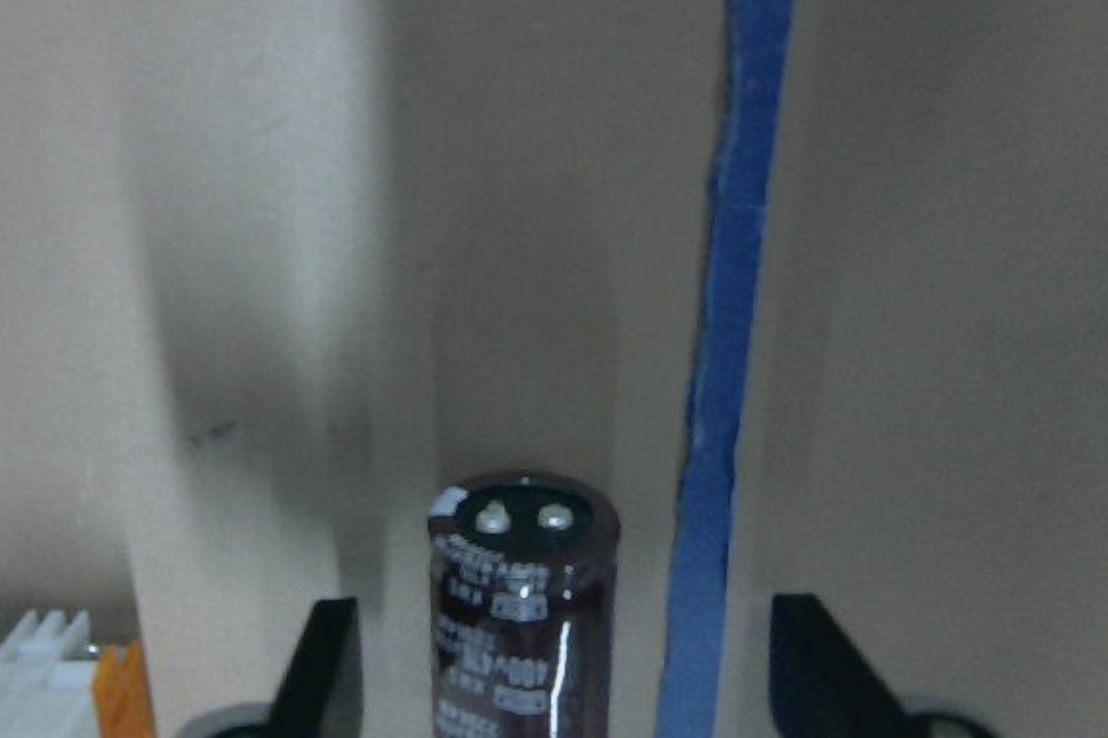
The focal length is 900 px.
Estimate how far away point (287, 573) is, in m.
0.165
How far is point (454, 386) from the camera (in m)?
0.153
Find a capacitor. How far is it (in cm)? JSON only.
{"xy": [526, 542], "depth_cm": 13.8}
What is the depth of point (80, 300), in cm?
14.9
